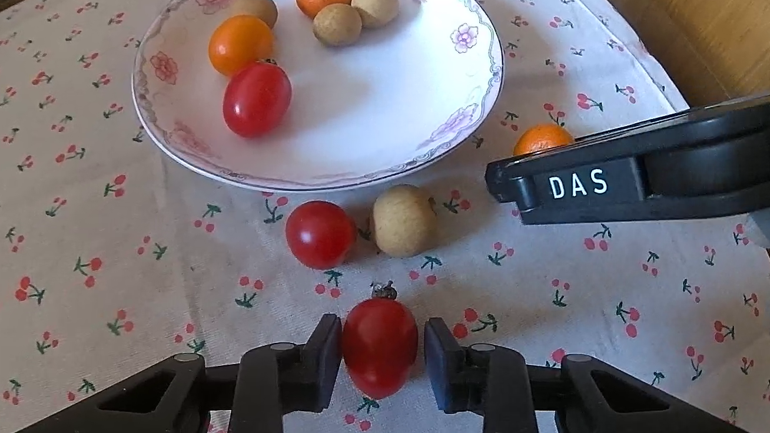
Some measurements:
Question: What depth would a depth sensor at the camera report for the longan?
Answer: about 17.4 cm

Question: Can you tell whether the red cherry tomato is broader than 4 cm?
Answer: no

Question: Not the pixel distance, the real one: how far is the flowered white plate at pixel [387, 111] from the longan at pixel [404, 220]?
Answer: about 7.1 cm

